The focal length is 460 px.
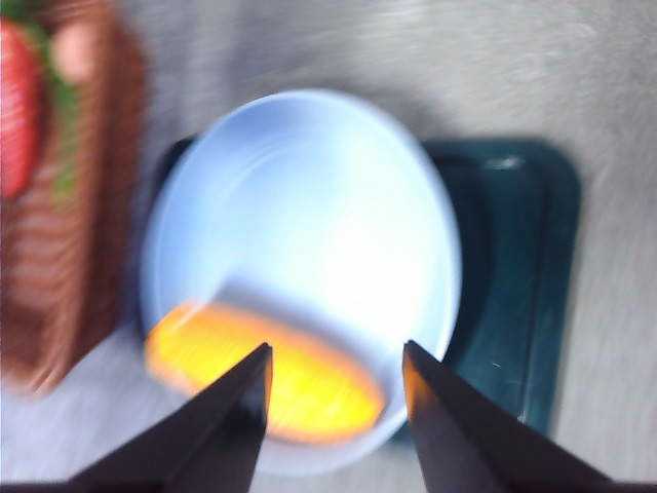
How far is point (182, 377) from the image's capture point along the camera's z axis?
247 mm

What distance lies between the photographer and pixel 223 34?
1.028 feet

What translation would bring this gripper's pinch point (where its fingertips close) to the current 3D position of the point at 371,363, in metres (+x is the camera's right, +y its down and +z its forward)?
(0.017, 0.031, 0.113)

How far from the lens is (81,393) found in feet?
1.21

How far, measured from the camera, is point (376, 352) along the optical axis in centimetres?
23.7

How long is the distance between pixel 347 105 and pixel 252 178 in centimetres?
8.7

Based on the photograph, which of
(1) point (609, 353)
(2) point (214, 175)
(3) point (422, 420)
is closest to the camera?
(3) point (422, 420)

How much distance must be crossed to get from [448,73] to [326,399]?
6.70 inches

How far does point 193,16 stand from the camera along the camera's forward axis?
0.33m

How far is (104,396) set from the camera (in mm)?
355

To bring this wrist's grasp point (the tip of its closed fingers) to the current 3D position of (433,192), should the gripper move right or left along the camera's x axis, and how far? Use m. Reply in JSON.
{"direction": "right", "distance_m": 0.042}

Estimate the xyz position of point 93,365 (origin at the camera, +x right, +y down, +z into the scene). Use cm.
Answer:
(-18.9, 9.4, 36.3)

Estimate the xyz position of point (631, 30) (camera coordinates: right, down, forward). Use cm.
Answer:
(12.5, -9.1, 19.6)

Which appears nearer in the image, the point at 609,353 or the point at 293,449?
the point at 609,353

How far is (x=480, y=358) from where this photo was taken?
217 millimetres

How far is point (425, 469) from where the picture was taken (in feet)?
0.34

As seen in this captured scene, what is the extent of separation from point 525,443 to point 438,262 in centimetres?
13.9

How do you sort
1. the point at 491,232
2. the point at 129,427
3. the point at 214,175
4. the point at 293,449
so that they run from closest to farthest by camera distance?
the point at 491,232
the point at 293,449
the point at 214,175
the point at 129,427

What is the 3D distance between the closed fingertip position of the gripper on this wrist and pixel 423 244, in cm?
11.2

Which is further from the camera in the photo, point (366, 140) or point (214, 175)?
point (214, 175)

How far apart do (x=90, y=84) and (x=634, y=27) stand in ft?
0.98

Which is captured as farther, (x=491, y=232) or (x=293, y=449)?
(x=293, y=449)

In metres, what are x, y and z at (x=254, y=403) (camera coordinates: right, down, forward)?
(-0.018, 0.034, 0.101)

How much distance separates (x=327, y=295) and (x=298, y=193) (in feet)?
0.20

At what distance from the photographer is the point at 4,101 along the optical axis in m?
0.36

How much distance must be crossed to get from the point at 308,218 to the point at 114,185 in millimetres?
159

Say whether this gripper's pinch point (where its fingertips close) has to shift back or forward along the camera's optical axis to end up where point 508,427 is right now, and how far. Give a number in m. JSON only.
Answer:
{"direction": "back", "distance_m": 0.045}
